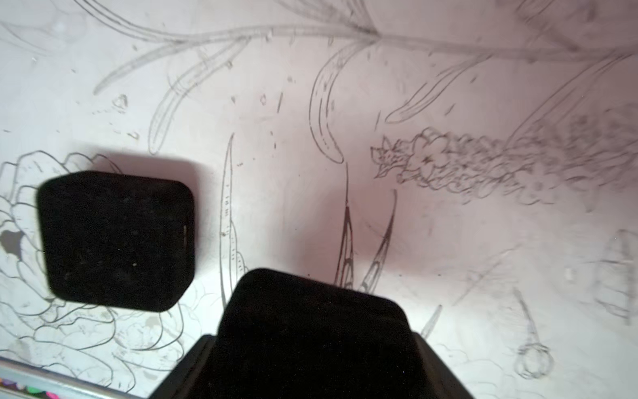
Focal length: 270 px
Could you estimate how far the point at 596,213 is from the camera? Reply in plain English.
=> The camera depth at the point at 596,213 is 13.2 cm.
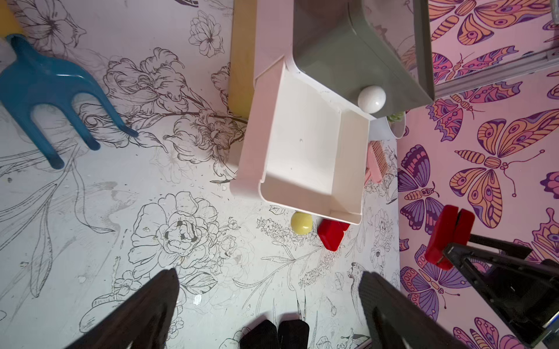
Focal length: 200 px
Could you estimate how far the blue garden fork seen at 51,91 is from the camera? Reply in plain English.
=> The camera depth at the blue garden fork seen at 51,91 is 18.9 cm.
